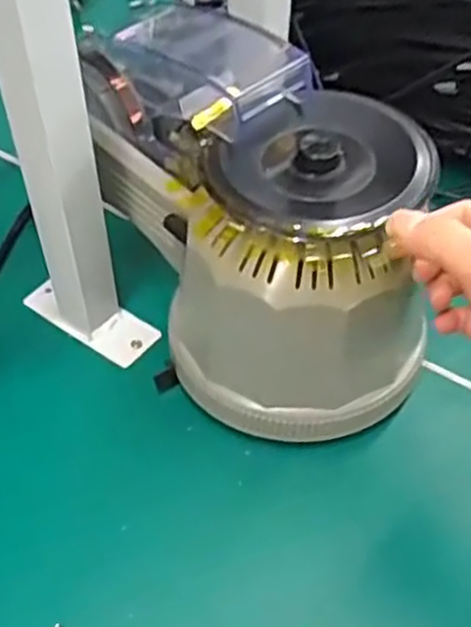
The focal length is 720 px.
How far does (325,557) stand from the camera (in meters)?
0.40

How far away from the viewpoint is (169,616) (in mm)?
369

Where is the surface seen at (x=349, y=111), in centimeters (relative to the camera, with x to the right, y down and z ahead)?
(6.0, -10.2, 42.9)

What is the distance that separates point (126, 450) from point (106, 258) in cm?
12.4

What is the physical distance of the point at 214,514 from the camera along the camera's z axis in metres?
0.41

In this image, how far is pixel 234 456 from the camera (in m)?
0.44

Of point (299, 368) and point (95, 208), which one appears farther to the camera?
point (95, 208)

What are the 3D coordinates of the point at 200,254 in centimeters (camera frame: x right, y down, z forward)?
(-1.9, -2.7, 40.2)

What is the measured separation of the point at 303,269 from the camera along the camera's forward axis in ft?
1.24

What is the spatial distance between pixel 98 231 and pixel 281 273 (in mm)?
136

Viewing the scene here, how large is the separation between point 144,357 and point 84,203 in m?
0.11

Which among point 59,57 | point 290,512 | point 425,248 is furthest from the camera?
point 290,512

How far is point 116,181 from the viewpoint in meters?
0.49

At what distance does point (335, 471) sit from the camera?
1.443 ft

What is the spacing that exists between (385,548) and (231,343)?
148 mm

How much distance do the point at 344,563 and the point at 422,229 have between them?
18.7 cm

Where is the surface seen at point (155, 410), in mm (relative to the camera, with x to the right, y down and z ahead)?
(-52, 64, 462)

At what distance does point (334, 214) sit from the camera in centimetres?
38.3

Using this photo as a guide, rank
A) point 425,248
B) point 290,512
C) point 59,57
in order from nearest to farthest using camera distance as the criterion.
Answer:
point 425,248 < point 59,57 < point 290,512

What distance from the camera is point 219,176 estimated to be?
1.261ft

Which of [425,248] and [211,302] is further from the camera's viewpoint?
[211,302]

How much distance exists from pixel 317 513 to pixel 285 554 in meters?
0.03

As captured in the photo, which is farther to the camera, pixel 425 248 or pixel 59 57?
pixel 59 57
